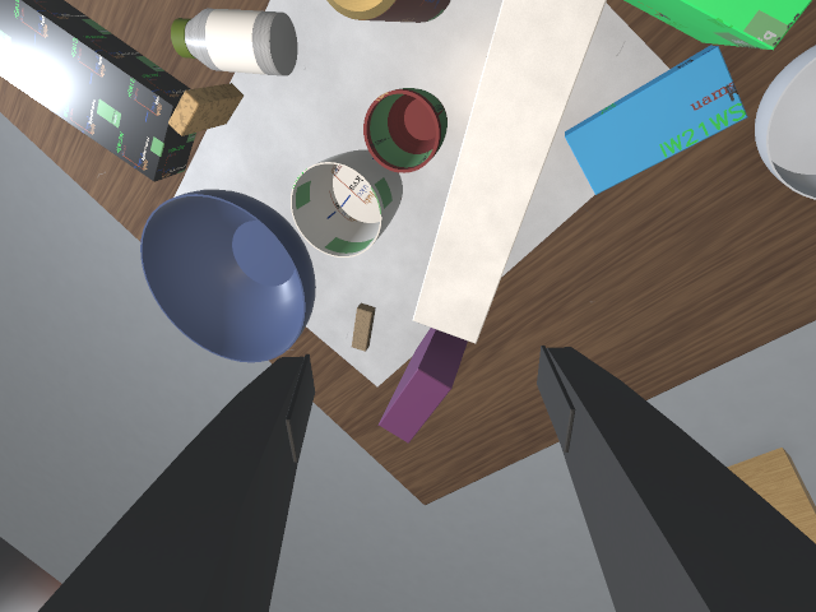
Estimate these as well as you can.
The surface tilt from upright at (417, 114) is 90 degrees.
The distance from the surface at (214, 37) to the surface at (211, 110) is 58 mm.
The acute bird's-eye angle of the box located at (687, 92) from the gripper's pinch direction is 33 degrees.
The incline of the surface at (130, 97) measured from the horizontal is 0 degrees.
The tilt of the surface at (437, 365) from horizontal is 90 degrees.
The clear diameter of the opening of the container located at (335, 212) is 77 mm.
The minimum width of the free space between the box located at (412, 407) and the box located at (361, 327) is 52 mm.
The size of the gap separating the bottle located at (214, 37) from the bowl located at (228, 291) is 99 mm.
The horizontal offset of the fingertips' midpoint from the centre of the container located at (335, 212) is 152 mm.
